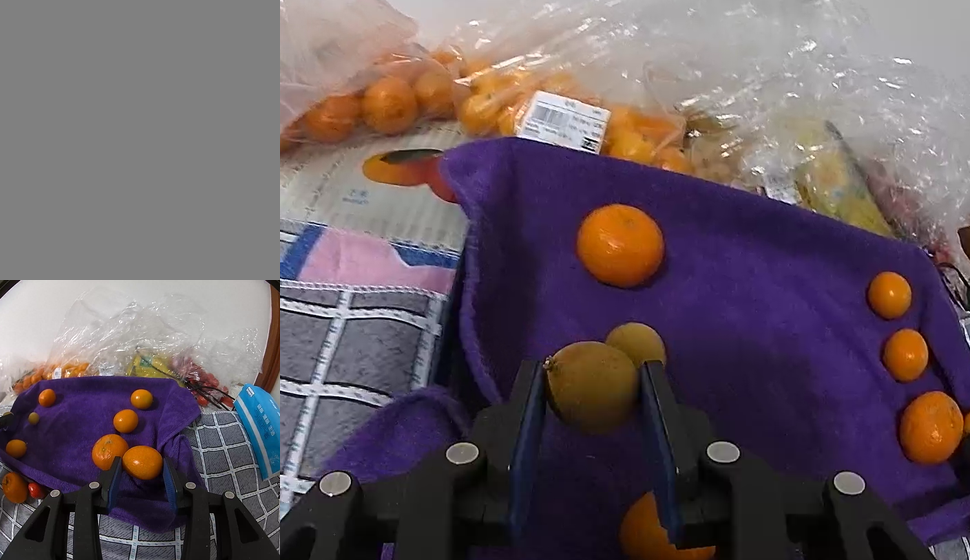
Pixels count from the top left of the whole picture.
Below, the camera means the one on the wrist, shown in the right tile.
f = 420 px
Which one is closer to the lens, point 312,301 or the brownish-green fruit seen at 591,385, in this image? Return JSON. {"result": "brownish-green fruit seen at 591,385"}
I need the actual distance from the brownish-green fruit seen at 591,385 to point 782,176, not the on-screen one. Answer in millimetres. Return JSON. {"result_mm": 234}
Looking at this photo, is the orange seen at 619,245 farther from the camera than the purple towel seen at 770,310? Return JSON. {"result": false}
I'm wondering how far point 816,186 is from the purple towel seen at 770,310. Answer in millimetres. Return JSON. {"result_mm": 121}
